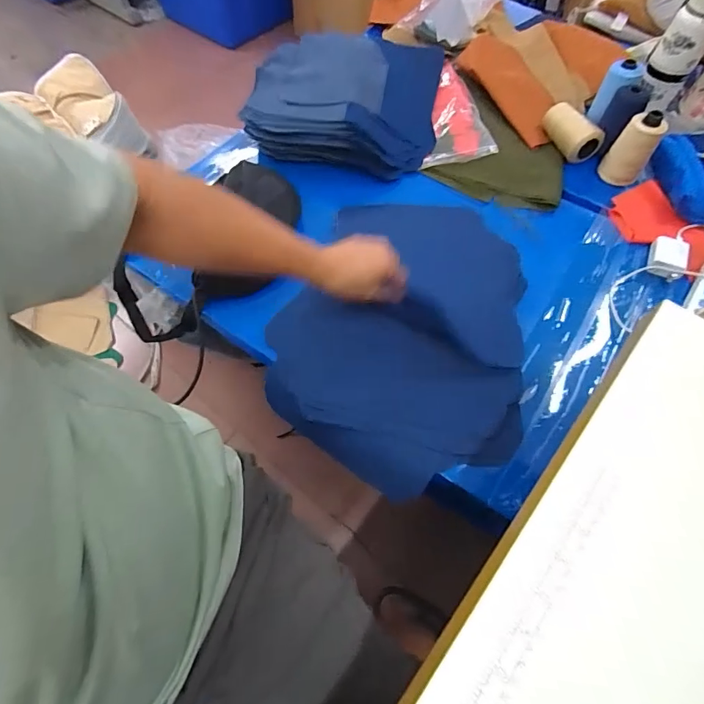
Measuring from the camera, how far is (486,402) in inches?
22.52

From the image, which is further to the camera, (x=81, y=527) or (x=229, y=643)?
(x=229, y=643)

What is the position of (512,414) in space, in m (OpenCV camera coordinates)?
(0.208, 0.081, 0.574)

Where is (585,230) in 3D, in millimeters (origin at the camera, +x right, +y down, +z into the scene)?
(402, -212, 758)

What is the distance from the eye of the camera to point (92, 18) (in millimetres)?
2053

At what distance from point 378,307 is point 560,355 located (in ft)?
0.895

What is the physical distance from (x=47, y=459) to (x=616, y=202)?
896 mm

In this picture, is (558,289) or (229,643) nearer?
(229,643)

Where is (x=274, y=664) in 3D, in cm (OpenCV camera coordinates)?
(-6.9, 27.5, 38.6)

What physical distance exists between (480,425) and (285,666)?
0.340 m

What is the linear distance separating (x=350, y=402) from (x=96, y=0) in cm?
258.6

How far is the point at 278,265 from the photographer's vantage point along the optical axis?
0.459m

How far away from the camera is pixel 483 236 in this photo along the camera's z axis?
2.440 ft

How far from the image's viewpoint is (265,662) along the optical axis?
385 millimetres

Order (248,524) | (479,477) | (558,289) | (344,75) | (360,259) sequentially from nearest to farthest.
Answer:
(248,524) < (360,259) < (479,477) < (558,289) < (344,75)

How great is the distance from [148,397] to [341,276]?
0.790 feet

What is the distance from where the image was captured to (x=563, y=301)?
2.227ft

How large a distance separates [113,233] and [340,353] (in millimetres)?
368

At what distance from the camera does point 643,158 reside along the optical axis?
76.6 centimetres

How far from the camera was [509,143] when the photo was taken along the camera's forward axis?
2.767ft

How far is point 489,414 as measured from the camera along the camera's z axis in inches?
22.41

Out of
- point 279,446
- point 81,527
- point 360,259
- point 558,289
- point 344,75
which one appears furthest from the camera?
point 279,446
